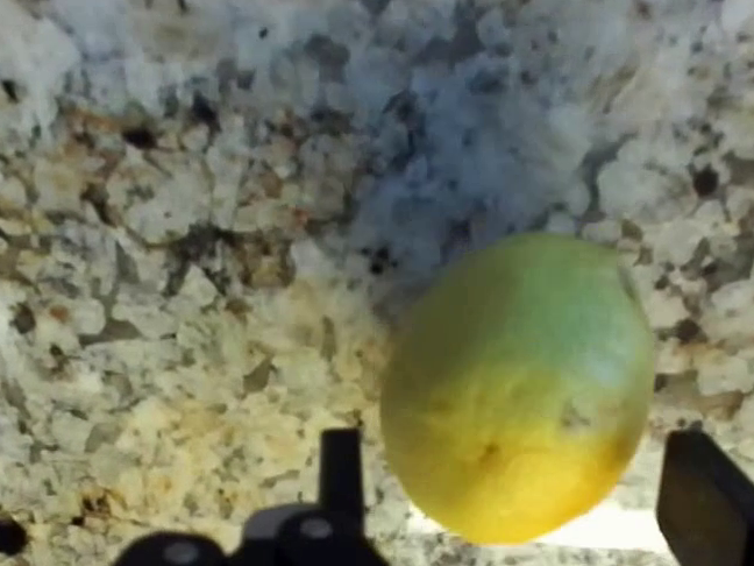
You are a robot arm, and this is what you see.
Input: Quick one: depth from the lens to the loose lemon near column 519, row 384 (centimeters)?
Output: 15.8 centimeters
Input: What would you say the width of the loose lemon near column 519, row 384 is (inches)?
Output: 2.1 inches
